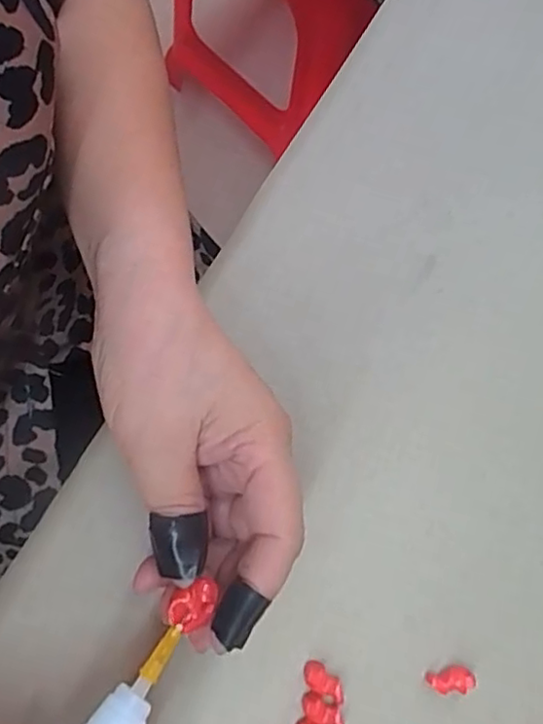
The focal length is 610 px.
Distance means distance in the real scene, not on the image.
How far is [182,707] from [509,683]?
13.2cm

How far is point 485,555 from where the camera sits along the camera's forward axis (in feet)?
0.904

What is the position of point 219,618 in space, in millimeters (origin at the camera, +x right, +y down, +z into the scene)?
(-17, 80, 207)

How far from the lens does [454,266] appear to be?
0.288 meters

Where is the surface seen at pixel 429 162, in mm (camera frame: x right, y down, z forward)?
(77, -99, 291)

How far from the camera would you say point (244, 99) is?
3.100 feet

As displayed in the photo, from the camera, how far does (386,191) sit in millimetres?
287

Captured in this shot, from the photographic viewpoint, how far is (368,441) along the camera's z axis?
27.7 centimetres

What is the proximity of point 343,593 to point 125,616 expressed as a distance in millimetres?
90

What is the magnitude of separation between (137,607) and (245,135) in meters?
0.918

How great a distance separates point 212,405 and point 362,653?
0.127 m

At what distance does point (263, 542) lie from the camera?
0.693 ft

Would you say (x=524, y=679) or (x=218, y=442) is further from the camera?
(x=524, y=679)

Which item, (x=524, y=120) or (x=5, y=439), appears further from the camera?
(x=5, y=439)

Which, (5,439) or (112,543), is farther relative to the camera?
(5,439)

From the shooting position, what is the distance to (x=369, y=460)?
0.276 metres

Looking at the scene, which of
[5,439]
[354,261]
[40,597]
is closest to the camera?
[40,597]

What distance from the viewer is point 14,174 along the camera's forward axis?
0.719 ft

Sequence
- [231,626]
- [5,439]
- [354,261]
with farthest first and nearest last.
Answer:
[5,439], [354,261], [231,626]

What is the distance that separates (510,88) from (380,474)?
0.202 meters

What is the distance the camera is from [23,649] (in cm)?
25.6

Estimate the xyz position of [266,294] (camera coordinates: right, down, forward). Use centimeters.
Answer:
(-0.3, -3.3, 28.2)

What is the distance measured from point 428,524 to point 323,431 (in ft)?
0.193
